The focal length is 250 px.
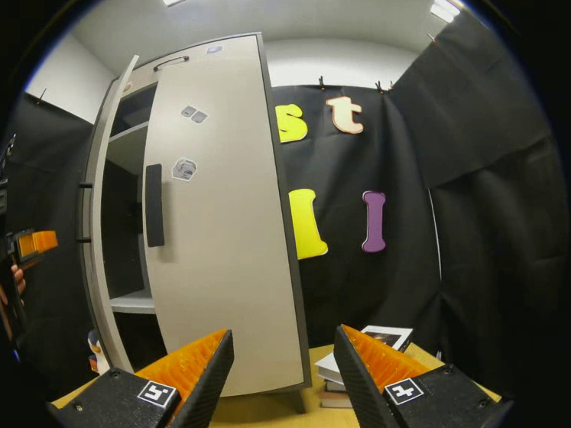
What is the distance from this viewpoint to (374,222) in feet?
4.335

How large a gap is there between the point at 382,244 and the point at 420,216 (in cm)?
33.1

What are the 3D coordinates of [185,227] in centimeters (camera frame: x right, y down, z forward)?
(-17.6, 2.4, 40.4)

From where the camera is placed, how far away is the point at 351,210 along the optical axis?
132.4cm

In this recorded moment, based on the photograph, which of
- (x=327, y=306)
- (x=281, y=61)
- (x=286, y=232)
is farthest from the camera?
(x=281, y=61)

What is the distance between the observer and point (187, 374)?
80 mm

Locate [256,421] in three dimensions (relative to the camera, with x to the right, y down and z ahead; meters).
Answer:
(-0.066, 0.559, 0.376)

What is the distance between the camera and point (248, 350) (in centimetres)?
36.7

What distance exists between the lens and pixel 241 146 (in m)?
0.459

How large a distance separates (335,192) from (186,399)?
1324 millimetres

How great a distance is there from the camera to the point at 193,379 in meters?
0.077

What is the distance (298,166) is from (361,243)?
594mm

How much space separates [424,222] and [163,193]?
4.630 ft

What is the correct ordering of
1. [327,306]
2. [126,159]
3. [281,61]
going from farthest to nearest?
[281,61] > [327,306] > [126,159]

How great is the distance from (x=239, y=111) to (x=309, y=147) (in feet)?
3.250

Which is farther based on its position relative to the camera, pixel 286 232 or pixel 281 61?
pixel 281 61

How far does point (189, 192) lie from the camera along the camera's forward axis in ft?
1.377

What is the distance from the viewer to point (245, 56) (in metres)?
0.553

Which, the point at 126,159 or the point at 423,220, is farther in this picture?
the point at 423,220

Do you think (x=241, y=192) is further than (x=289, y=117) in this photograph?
No

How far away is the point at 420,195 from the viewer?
1366 millimetres

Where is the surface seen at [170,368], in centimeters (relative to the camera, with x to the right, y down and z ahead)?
(-5.4, 8.0, 8.3)

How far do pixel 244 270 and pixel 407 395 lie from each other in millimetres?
369
